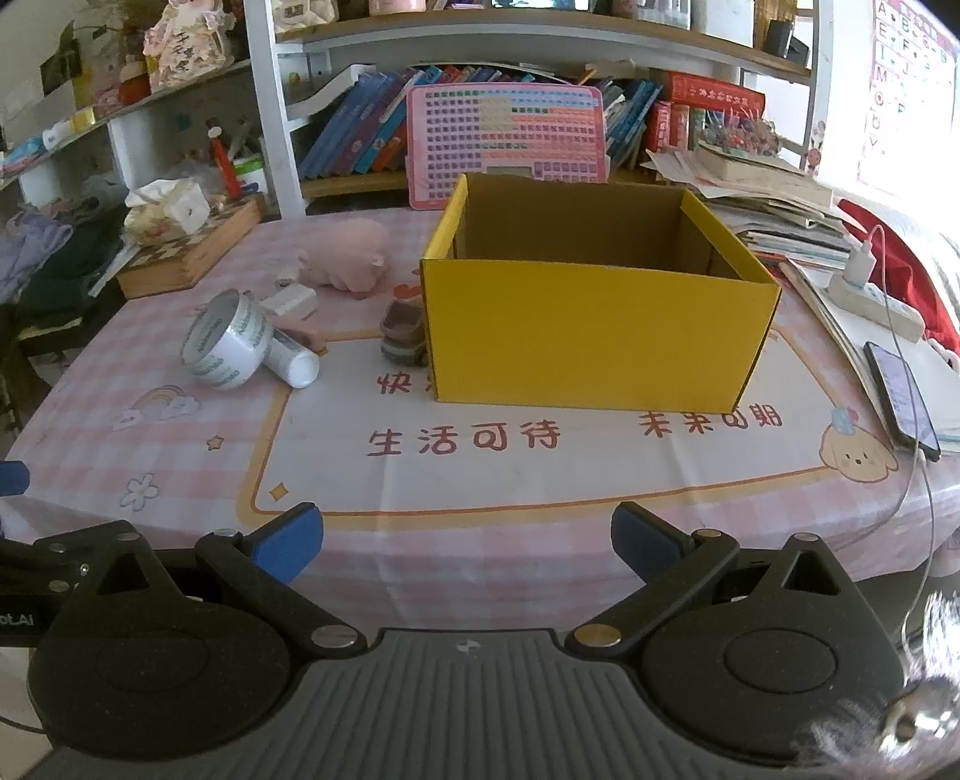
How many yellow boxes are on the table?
There is one yellow box on the table.
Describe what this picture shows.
A black gripper with blue pads faces a table with a pink checked cloth, holding an open yellow box, a pink plush toy, a roll of tape and other small items, with bookshelves behind.
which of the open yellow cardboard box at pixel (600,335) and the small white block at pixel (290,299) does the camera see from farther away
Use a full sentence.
Depth comparison of the open yellow cardboard box at pixel (600,335) and the small white block at pixel (290,299): the farther is the small white block.
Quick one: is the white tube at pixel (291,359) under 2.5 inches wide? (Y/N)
Y
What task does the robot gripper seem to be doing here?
It seems to be getting ready to pick up items from the table and put them in a box.
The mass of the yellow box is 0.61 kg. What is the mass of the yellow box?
0.61 kg
